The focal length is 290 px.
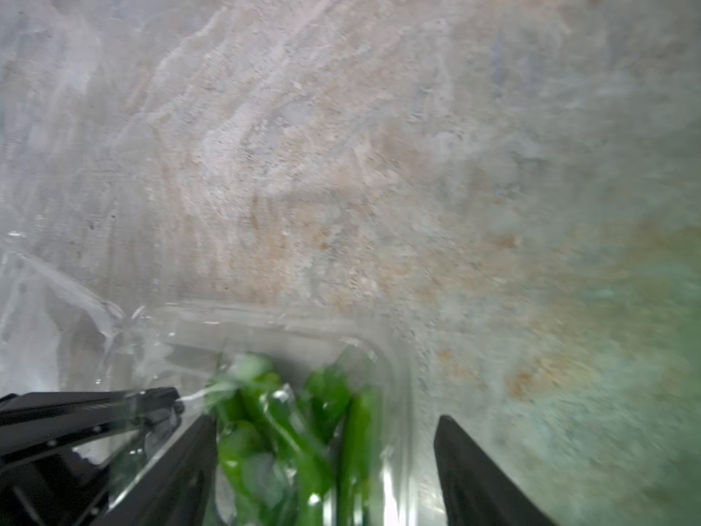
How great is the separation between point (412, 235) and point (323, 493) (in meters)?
0.119

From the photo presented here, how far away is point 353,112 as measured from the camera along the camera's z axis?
169 millimetres

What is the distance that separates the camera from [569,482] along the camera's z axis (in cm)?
14.0

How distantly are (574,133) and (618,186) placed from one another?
0.093ft

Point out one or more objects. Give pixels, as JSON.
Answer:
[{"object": "peppers", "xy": [356, 436]}]

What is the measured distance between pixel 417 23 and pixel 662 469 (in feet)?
0.729

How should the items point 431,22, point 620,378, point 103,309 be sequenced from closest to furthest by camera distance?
point 620,378
point 431,22
point 103,309

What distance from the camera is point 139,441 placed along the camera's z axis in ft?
0.465

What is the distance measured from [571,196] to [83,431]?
9.63 inches

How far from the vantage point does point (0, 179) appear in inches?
10.77

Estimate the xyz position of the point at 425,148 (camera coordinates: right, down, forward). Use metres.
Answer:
(0.039, -0.056, 0.158)

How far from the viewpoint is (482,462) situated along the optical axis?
0.076 meters

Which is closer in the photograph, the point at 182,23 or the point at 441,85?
the point at 441,85

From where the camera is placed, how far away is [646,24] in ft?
0.436

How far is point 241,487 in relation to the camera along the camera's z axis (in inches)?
4.82

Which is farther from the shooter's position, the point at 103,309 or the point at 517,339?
the point at 103,309

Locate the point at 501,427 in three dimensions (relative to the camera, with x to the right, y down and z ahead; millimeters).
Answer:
(73, 75, 148)

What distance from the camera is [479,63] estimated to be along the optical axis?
15.1 centimetres
